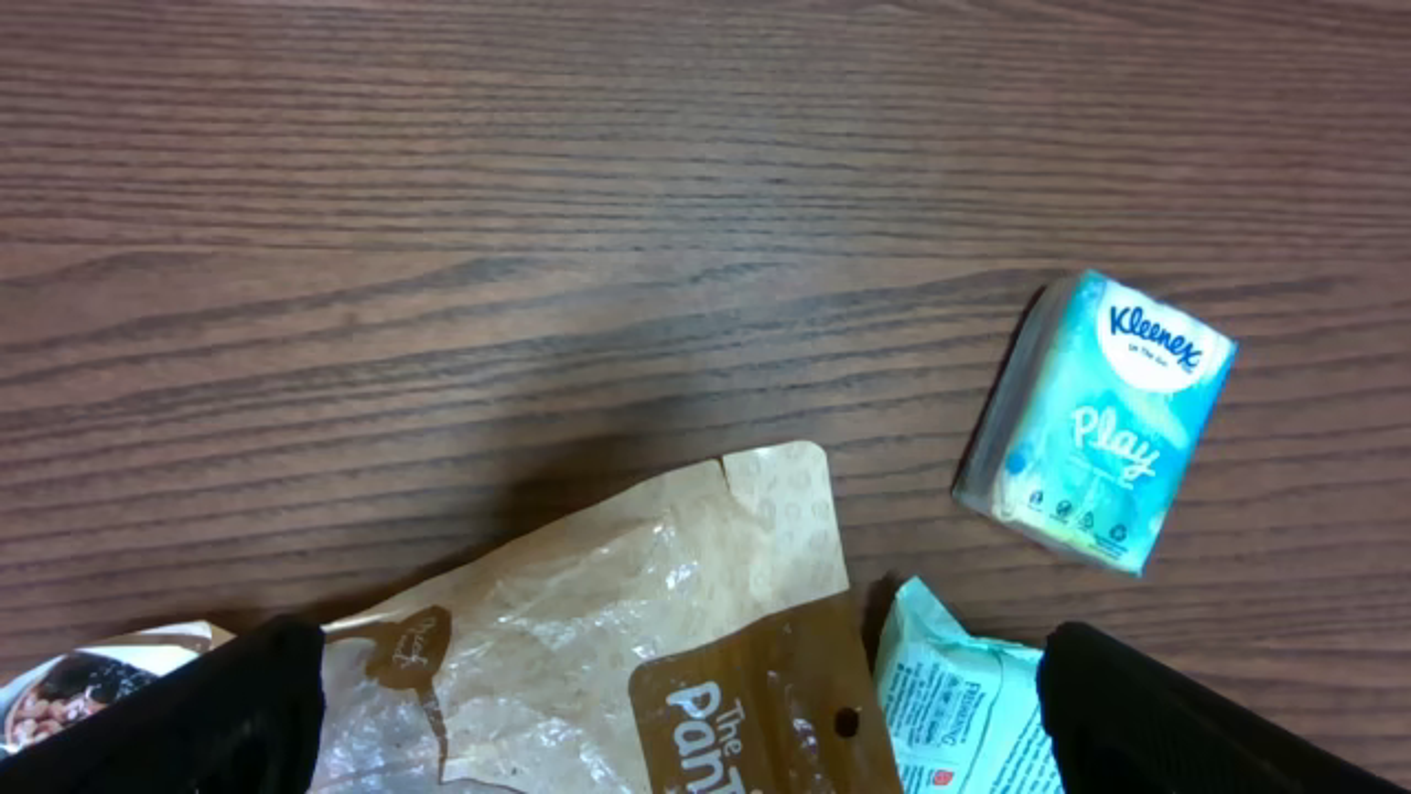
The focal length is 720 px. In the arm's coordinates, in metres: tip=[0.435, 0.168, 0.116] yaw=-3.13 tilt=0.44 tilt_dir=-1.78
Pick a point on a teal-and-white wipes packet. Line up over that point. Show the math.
Teal-and-white wipes packet: pixel (957, 680)
Going straight down, the gripper lands at: (666, 532)
Error right in the picture ≈ 0.078 m
Error up in the picture ≈ -0.042 m
Picture right, in the arm's axes = (cos(yaw), sin(yaw)) = (cos(-3.13), sin(-3.13)) = (-1.000, -0.012)
Picture up, in the arm's axes = (-sin(yaw), cos(yaw)) = (0.012, -1.000)
Move = error right × picture right + error up × picture up = 0.078 × (-1.000, -0.012) + (-0.042) × (0.012, -1.000) = (-0.079, 0.041) m
New position = tip + move = (0.435, 0.168) + (-0.079, 0.041) = (0.356, 0.209) m
Length of the move = √((-0.079)² + 0.041²) = 0.089 m
Lined up to begin with (within 0.02 m)? 0.089 ≥ 0.02, so no
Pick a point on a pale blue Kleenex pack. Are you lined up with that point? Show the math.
Pale blue Kleenex pack: pixel (1118, 365)
Going straight down, the gripper lands at: (666, 532)
Error right in the picture ≈ 0.125 m
Error up in the picture ≈ 0.043 m
Picture right, in the arm's axes = (cos(yaw), sin(yaw)) = (cos(-3.13), sin(-3.13)) = (-1.000, -0.012)
Picture up, in the arm's axes = (-sin(yaw), cos(yaw)) = (0.012, -1.000)
Move = error right × picture right + error up × picture up = 0.125 × (-1.000, -0.012) + 0.043 × (0.012, -1.000) = (-0.124, -0.044) m
New position = tip + move = (0.435, 0.168) + (-0.124, -0.044) = (0.311, 0.124) m
Length of the move = √((-0.124)² + (-0.044)²) = 0.132 m
Lined up (within 0.02 m)? 0.132 ≥ 0.02, so no
